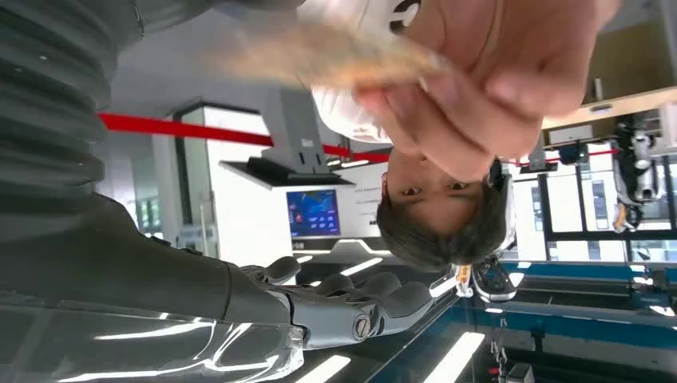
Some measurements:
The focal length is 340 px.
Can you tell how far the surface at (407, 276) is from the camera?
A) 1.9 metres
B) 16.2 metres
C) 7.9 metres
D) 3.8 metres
C) 7.9 metres

